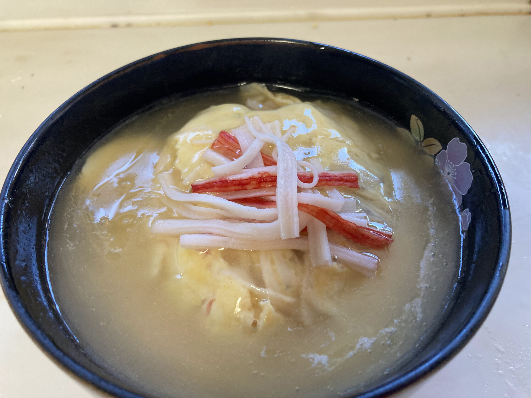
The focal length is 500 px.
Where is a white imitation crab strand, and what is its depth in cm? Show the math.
Position in the image: (282, 180)
Edges: (258, 117), (297, 236)
Span in pixels = √((297 − 258)² + (236 − 117)²) = 125 px
True span ≈ 4.2 cm
Depth = focal length × true span ÷ span in pixels = 500 × 4.2 ÷ 125 = 16.8 cm
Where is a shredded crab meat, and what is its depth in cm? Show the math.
Position in the image: (291, 243)
Edges: (181, 237), (377, 261)
Span in pixels = √((377 − 181)² + (261 − 237)²) = 197 px
True span ≈ 6.7 cm
Depth = focal length × true span ÷ span in pixels = 500 × 6.7 ÷ 197 = 17.0 cm
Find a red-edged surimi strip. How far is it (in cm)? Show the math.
Position in the image: (271, 181)
Edges: (191, 185), (357, 176)
Span in pixels = √((357 − 191)² + (185 − 176)²) = 166 px
True span ≈ 5.9 cm
Depth = focal length × true span ÷ span in pixels = 500 × 5.9 ÷ 166 = 17.8 cm
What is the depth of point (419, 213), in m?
0.19
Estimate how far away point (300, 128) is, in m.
0.20
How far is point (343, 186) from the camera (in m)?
0.18
